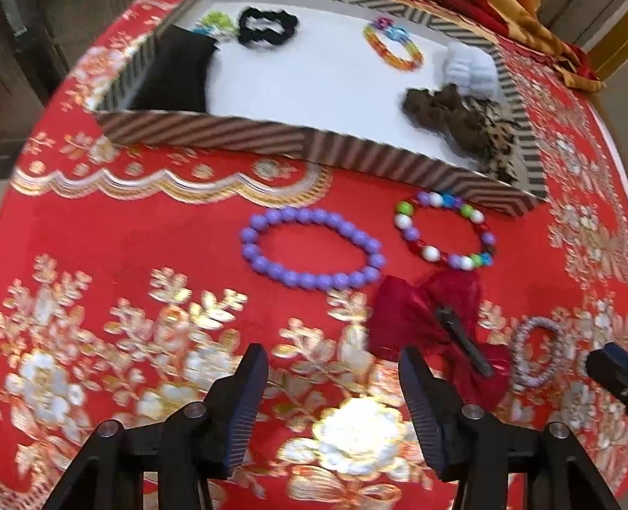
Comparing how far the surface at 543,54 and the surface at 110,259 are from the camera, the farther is the surface at 543,54.
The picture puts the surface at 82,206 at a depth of 0.168 meters.
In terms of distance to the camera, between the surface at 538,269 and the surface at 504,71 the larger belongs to the surface at 504,71.
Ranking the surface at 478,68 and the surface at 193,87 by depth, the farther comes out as the surface at 478,68.
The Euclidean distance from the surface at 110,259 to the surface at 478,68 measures 0.322 meters.
